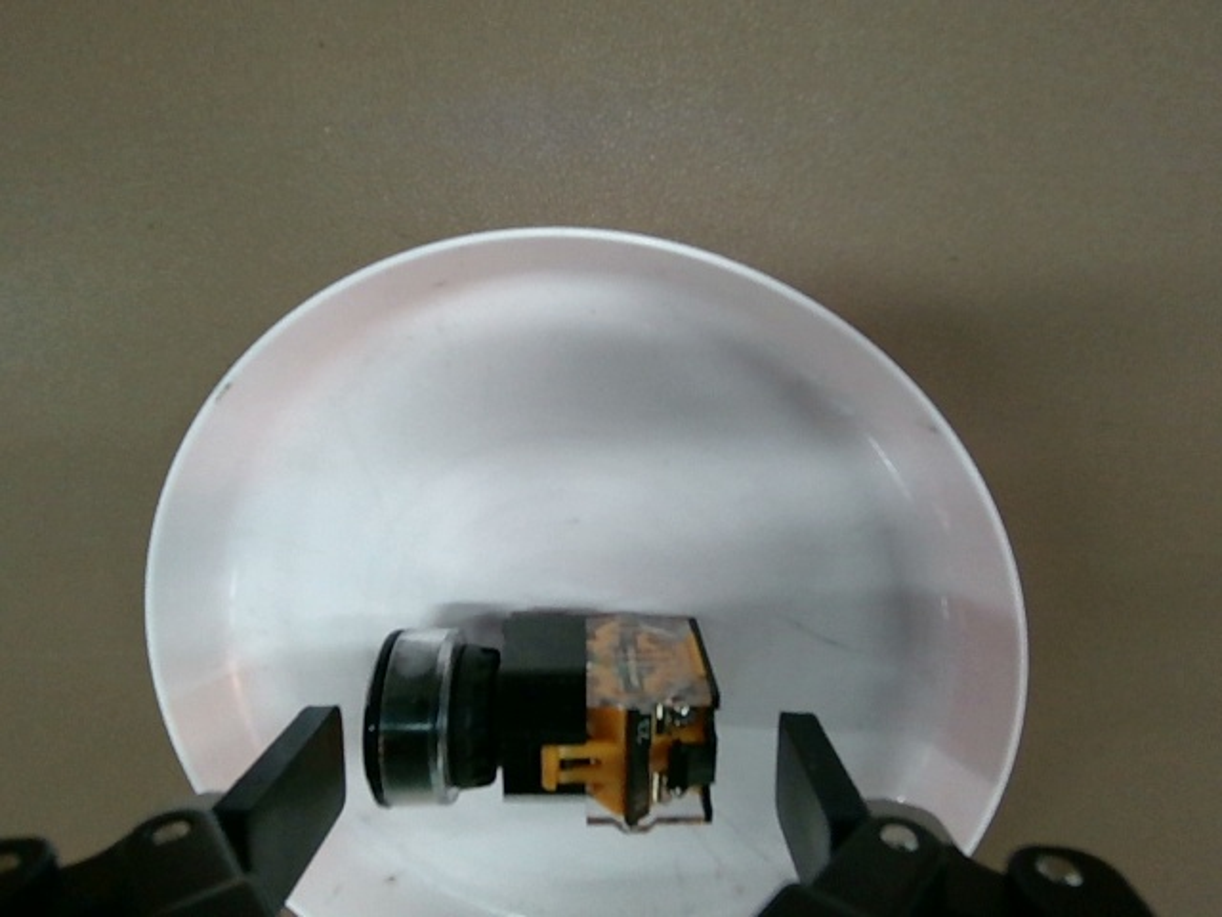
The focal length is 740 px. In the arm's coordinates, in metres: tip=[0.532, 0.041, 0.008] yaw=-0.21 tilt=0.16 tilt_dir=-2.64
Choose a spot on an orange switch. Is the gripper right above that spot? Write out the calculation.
Orange switch: at (556, 717)
Going straight down, the gripper lands at: (567, 730)
Offset right in the picture: about 0.002 m
Offset up in the picture: about 0.018 m
Picture right, in the arm's axes = (cos(yaw), sin(yaw)) = (cos(-0.21), sin(-0.21)) = (0.978, -0.208)
Picture up, in the arm's axes = (-sin(yaw), cos(yaw)) = (0.208, 0.978)
Move = offset right * picture right + offset up * picture up = 0.002 * (0.978, -0.208) + 0.018 * (0.208, 0.978) = (0.006, 0.017) m
New position = tip + move = (0.532, 0.041) + (0.006, 0.017) = (0.538, 0.058) m
Distance to move = sqrt(0.006^2 + 0.017^2) = 0.018 m
Lined up (within 0.02 m)? 0.018 < 0.02, so yes
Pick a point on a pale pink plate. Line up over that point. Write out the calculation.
Pale pink plate: at (571, 421)
Going straight down, the gripper lands at: (567, 730)
Offset right in the picture: about 0.001 m
Offset up in the picture: about 0.068 m
Picture right, in the arm's axes = (cos(yaw), sin(yaw)) = (cos(-0.21), sin(-0.21)) = (0.978, -0.208)
Picture up, in the arm's axes = (-sin(yaw), cos(yaw)) = (0.208, 0.978)
Move = offset right * picture right + offset up * picture up = 0.001 * (0.978, -0.208) + 0.068 * (0.208, 0.978) = (0.015, 0.066) m
New position = tip + move = (0.532, 0.041) + (0.015, 0.066) = (0.547, 0.107) m
Distance to move = sqrt(0.015^2 + 0.066^2) = 0.068 m
Lined up to begin with (within 0.02 m)? 0.068 >= 0.02, so no
